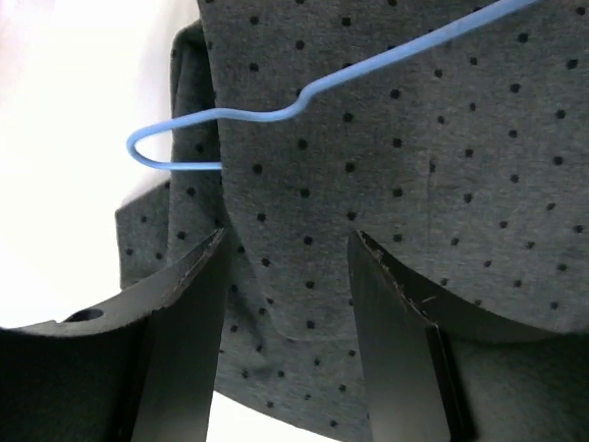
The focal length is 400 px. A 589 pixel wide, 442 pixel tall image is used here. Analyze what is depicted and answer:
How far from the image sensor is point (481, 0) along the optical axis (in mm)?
185

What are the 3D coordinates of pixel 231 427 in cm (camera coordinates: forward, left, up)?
(23.6, 3.9, -12.4)

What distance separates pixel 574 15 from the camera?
184 millimetres

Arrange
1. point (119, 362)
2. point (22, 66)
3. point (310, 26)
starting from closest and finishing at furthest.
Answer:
1. point (119, 362)
2. point (310, 26)
3. point (22, 66)

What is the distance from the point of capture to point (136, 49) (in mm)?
239

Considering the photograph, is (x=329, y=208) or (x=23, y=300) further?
(x=23, y=300)

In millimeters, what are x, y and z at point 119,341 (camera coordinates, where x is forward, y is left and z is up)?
(60, 27, -19)

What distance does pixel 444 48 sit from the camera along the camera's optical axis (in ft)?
0.603

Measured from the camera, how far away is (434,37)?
0.602 ft

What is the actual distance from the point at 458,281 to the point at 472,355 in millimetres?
158

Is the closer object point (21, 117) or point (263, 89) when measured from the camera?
point (263, 89)

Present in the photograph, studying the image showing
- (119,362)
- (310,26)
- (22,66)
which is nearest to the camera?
(119,362)

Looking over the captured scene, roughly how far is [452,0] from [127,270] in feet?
0.740

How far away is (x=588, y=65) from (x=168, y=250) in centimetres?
21.9

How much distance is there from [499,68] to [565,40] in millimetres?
31

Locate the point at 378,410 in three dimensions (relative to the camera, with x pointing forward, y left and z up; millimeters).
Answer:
(105, -22, -50)

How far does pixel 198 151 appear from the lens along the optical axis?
20.6cm

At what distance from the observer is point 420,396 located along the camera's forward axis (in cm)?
7.4

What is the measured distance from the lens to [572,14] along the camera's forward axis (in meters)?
0.184

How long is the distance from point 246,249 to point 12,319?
0.555ft

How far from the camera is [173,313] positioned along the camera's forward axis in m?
0.082

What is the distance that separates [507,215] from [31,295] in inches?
10.94

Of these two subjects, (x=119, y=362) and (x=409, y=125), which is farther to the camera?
(x=409, y=125)
